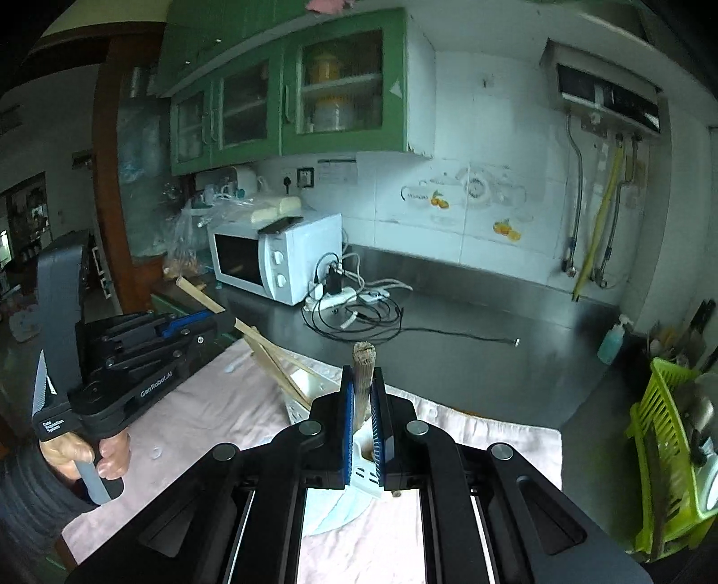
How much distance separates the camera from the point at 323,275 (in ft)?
2.872

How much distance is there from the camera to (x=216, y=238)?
3.002 ft

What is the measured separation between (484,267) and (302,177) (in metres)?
0.790

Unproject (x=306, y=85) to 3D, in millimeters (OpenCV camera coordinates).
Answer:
(-144, -616, 581)

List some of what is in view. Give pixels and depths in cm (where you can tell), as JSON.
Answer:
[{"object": "blue soap bottle", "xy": [612, 338]}, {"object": "green dish rack", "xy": [668, 454]}, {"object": "wooden stick", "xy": [252, 335], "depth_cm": 30.3}]

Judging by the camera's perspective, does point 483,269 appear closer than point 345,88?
No

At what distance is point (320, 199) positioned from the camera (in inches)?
41.26

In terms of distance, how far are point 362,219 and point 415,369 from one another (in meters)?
0.621

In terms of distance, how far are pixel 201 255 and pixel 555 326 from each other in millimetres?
1467

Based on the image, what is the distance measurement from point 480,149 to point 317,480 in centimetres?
92.9

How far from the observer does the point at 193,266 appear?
1.054 meters

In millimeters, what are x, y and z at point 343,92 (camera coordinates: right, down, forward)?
(-39, -590, 598)

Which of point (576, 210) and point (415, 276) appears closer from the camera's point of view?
point (576, 210)

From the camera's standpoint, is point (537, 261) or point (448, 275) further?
point (448, 275)

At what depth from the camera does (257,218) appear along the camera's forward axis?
2.789ft

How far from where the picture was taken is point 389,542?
10.80 inches

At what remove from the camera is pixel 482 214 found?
0.805 m

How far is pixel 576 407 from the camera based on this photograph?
1.554 feet
